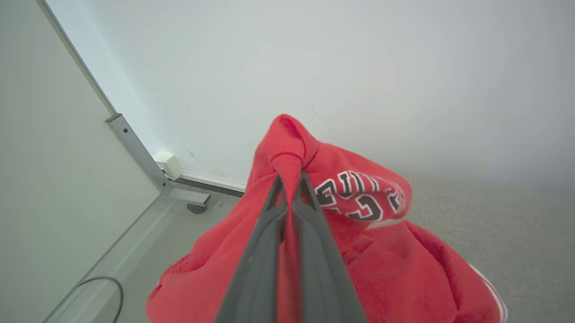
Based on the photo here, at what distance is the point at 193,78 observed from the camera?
51.4 cm

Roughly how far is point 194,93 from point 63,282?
1.941 ft

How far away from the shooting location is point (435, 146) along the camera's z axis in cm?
39.2

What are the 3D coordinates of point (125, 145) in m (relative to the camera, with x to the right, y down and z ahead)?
(-0.470, -0.074, 0.618)

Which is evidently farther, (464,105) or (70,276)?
(70,276)

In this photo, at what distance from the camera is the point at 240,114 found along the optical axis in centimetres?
52.1

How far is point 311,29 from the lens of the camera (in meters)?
0.367

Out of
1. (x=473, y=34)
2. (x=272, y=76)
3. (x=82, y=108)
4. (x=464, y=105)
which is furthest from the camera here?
(x=82, y=108)

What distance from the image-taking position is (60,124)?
48.8cm

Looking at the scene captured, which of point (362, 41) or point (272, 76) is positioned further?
point (272, 76)

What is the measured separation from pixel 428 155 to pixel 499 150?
0.106 m

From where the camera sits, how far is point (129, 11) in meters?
0.480

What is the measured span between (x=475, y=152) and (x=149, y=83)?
0.762 m

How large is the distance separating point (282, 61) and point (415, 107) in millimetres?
255

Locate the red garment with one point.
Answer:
[382, 251]

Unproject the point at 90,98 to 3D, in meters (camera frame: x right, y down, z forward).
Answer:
(-0.506, -0.186, 0.538)

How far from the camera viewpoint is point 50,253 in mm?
493

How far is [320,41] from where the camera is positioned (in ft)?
1.222
